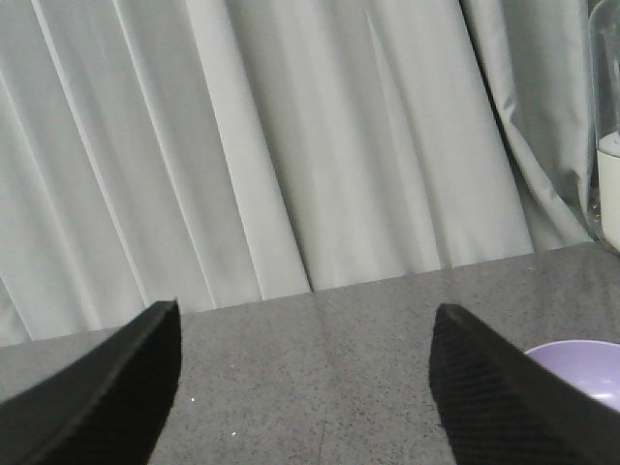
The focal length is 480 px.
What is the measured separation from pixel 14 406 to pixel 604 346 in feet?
1.643

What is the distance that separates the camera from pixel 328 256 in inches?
33.61

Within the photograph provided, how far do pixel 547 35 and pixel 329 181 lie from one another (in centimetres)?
39.2

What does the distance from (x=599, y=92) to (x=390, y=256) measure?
15.62 inches

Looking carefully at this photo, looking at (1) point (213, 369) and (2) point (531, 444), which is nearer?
(2) point (531, 444)

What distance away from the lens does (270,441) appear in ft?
1.734

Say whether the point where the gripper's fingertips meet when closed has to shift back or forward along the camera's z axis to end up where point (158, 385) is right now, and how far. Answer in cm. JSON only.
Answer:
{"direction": "back", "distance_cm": 1.8}

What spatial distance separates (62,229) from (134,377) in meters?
0.899

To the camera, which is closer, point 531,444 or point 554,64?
point 531,444

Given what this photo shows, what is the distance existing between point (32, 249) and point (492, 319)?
83.3 centimetres

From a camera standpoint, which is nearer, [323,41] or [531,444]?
[531,444]

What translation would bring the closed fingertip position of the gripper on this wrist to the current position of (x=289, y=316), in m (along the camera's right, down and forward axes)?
(-0.034, 0.135, 0.675)

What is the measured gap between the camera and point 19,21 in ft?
2.531

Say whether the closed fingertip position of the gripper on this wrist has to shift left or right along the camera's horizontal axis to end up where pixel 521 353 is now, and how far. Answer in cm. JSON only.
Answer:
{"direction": "right", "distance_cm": 4.1}

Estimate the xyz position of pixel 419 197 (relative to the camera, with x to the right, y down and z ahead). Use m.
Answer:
(0.184, -0.033, 0.798)

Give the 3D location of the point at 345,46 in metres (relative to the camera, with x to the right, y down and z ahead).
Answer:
(0.055, -0.262, 0.736)

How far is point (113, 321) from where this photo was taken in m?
0.947

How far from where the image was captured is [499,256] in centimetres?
79.8

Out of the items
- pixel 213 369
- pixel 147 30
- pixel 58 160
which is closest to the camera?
pixel 213 369

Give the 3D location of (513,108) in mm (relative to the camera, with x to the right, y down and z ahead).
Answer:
(301, -161, 712)

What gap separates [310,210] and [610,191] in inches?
17.54

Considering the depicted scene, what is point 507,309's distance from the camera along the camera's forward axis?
64.8 centimetres

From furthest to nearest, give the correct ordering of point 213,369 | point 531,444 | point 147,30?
point 147,30, point 213,369, point 531,444

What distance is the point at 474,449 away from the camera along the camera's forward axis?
97mm

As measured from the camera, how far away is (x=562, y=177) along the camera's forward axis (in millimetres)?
773

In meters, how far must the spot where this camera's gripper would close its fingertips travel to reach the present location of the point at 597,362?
0.441

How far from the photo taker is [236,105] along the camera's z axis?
76.5 centimetres
